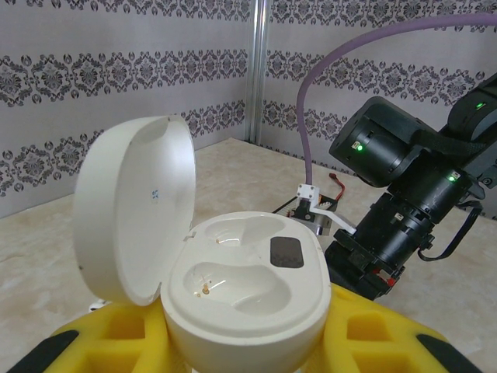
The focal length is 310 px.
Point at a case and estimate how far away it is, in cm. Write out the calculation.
Position in the image: (256, 326)
Endpoints: (85, 161), (308, 355)
Span in the image = √((308 - 85)² + (355 - 161)²) = 296 px
True span ≈ 5.9 cm
Depth = focal length × true span / span in the image = 310 × 5.9 / 296 = 6.2 cm
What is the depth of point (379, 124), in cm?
26.9
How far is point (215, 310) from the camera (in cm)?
6.1
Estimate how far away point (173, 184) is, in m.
0.097
